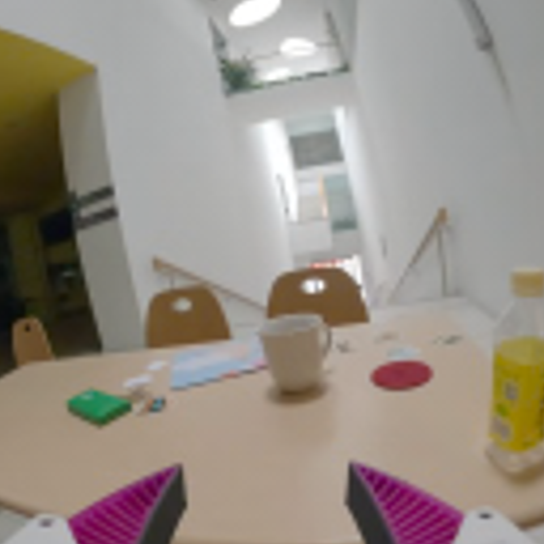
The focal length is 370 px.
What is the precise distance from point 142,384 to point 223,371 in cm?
16.0

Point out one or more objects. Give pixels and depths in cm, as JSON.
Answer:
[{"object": "white mug", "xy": [299, 350], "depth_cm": 48.0}, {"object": "round red coaster", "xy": [401, 376], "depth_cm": 47.4}, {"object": "light wooden table", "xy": [235, 465], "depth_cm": 34.1}]

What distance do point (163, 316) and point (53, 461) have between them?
1.08m

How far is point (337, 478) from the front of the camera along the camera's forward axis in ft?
0.96

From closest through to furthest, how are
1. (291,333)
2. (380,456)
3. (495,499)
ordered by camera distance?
(495,499)
(380,456)
(291,333)

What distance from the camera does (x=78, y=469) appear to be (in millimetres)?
359

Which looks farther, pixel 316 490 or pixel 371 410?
pixel 371 410

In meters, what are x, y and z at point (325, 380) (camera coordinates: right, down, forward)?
(0.077, 0.154, 0.517)

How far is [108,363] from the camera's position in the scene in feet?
2.72

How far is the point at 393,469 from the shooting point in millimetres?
286

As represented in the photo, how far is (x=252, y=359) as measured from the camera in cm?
66.4

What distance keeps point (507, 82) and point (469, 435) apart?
225.5 centimetres

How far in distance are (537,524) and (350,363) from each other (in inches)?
15.95

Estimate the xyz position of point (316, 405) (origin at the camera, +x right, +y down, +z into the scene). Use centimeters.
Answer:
(5.7, 16.7, 44.6)

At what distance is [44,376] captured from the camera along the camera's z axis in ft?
2.69

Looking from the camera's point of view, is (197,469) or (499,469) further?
(197,469)

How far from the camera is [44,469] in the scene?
1.185 feet

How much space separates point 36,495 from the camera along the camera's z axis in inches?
11.98
